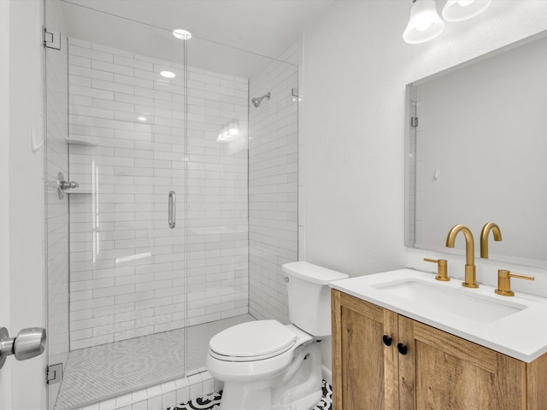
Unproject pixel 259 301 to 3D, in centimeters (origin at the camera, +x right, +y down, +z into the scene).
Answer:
(-12, 85, 261)

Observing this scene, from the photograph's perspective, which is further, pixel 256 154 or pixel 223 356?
pixel 256 154

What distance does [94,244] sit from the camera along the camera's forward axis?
227 cm

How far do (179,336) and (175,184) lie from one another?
1.24 meters

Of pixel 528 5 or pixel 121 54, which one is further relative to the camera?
pixel 121 54

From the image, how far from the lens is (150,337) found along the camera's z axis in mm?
2357

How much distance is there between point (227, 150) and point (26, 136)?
1732 mm

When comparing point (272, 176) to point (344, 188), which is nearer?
point (344, 188)

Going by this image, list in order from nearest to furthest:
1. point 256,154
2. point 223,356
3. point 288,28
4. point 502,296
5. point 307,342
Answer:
point 502,296, point 223,356, point 307,342, point 288,28, point 256,154

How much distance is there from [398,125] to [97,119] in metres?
2.12

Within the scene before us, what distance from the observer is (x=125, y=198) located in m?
2.36

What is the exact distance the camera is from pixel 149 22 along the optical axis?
2.13m

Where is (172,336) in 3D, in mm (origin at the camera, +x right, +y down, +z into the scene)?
(-815, 1063, 2371)

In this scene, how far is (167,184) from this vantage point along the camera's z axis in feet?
8.09

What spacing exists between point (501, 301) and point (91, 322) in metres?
2.55

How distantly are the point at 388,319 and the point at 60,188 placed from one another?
2.01 meters

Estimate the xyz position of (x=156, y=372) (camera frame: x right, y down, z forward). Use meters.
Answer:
(-0.76, 1.09, 1.91)

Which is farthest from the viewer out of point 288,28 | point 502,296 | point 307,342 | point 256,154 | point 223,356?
point 256,154

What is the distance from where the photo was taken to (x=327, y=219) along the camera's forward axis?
1946 millimetres

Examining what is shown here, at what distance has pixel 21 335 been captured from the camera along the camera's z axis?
1.44 ft

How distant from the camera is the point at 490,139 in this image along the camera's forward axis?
1.16 meters

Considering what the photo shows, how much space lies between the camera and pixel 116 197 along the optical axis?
7.61 feet

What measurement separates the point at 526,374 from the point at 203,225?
2271 millimetres
